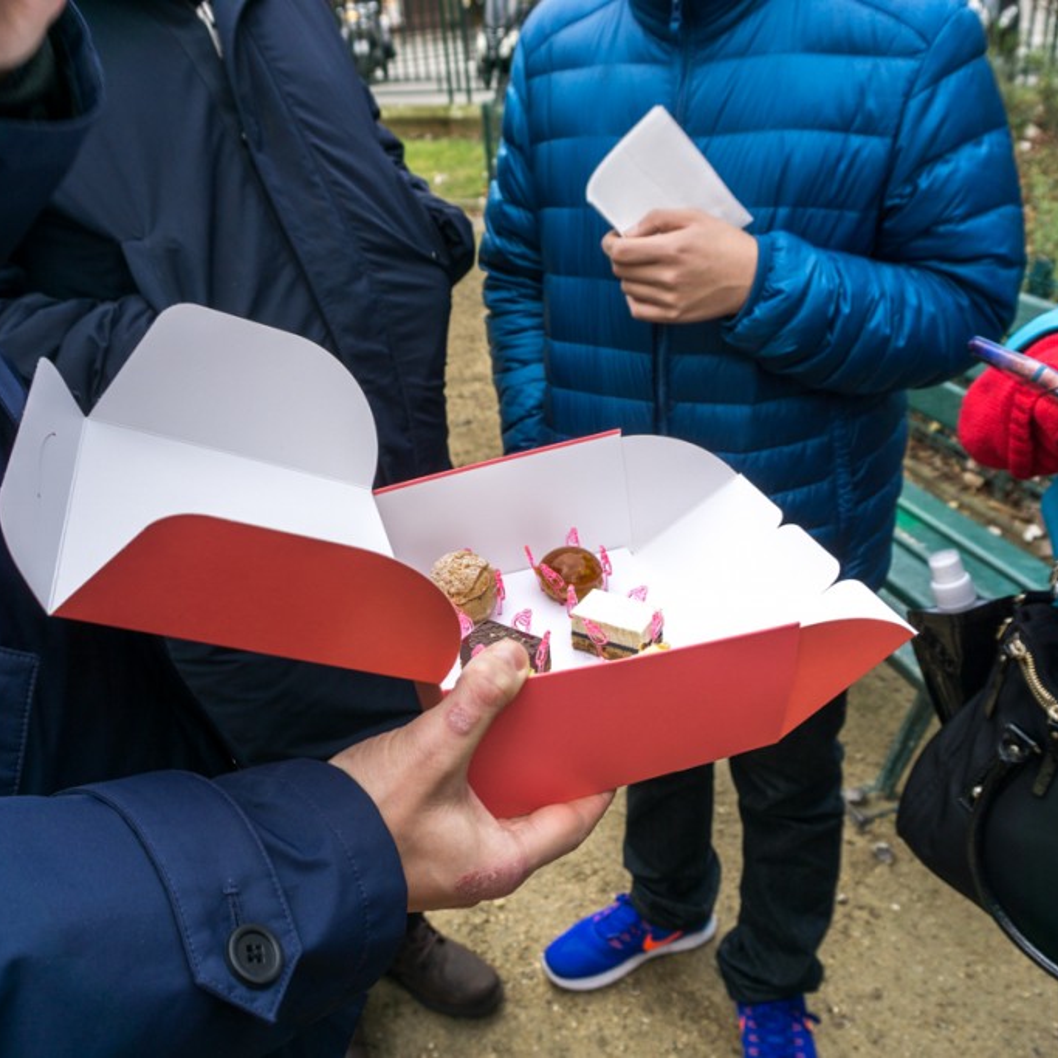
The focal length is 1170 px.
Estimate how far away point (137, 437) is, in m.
0.579
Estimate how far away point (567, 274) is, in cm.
101.6
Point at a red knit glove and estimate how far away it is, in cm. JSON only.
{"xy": [1041, 417], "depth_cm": 75.0}
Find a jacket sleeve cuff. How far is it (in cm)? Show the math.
Location: (271, 879)
Opposite edges: (132, 778), (386, 968)
Apparent span = sqrt((386 - 132)^2 + (968 - 778)^2) = 317 px
True span ≈ 14.2 cm
Distance from the camera = focal length * true span / apparent span = 1170 * 14.2 / 317 = 52.4 cm
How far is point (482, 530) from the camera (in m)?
0.756
